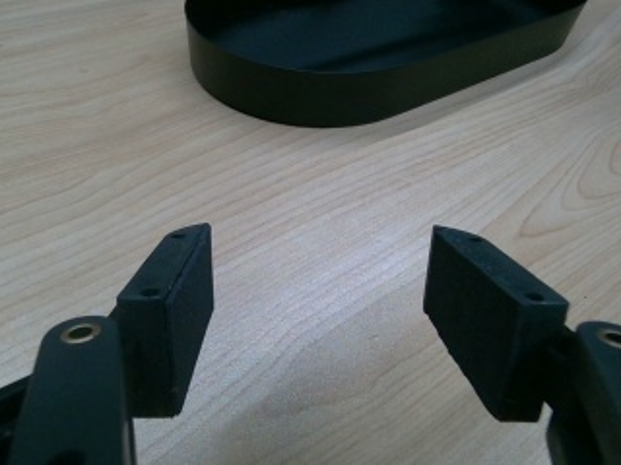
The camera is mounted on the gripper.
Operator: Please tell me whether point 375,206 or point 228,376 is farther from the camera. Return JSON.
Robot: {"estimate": "point 375,206"}
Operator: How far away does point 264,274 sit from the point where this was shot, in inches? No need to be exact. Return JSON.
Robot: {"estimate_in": 6}
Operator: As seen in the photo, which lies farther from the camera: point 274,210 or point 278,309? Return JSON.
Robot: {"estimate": "point 274,210"}
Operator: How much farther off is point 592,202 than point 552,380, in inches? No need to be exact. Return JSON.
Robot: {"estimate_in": 5}
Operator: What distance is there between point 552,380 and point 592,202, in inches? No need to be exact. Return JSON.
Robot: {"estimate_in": 6}
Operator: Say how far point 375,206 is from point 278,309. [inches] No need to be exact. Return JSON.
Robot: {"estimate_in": 3}
